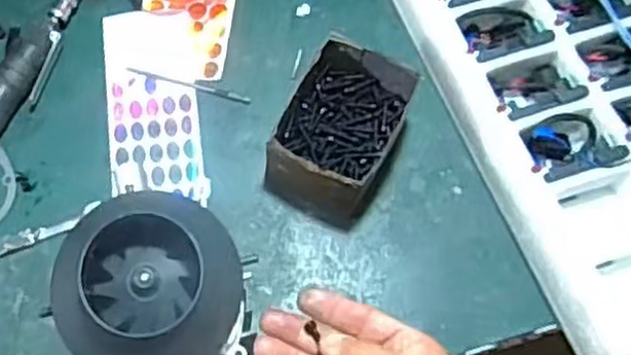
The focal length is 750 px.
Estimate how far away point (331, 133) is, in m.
0.70
